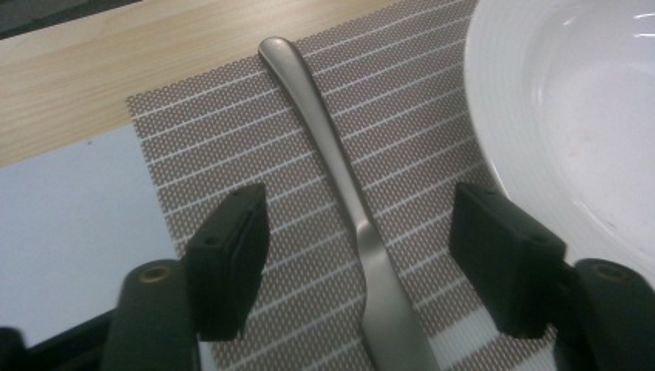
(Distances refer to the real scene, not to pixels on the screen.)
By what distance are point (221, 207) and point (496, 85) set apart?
11.0cm

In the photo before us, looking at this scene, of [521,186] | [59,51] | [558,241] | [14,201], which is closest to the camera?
[558,241]

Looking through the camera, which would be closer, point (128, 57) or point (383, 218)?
point (383, 218)

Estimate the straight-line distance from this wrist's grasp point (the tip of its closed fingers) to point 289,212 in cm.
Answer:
3.5

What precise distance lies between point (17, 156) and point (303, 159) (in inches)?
5.54

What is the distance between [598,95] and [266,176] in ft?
0.53

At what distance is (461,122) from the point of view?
0.522ft

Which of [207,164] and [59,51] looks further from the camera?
[59,51]

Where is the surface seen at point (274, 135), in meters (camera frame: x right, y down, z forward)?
(-0.024, -0.023, 0.151)

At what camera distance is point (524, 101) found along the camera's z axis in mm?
132

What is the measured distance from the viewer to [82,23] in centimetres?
19.4

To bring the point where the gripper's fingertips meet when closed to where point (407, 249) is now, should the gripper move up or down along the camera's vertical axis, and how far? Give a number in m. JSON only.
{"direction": "down", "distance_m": 0.018}

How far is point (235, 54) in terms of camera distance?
0.626 ft

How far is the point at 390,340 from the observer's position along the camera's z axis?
0.398 feet

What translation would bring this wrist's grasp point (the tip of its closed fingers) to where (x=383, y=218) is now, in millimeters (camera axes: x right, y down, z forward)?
(14, 6, 26)

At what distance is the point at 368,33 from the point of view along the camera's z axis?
0.575 feet

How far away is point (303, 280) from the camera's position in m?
0.13

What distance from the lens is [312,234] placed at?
0.14 metres

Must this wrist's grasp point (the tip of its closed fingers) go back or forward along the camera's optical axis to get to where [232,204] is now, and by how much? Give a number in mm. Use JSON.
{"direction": "back", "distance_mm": 26}

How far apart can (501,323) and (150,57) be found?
0.21 meters

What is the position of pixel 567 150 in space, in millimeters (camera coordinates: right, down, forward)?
(105, -15, 146)

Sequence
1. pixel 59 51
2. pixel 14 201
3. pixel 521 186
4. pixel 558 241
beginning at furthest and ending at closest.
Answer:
pixel 59 51
pixel 14 201
pixel 521 186
pixel 558 241

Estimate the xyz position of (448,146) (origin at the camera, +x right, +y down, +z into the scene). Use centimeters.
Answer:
(5.5, -1.8, 15.4)

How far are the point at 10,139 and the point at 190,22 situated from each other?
0.366 feet

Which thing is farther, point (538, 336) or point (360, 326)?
point (360, 326)

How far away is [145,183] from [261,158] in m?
0.05

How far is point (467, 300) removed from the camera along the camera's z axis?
129 mm
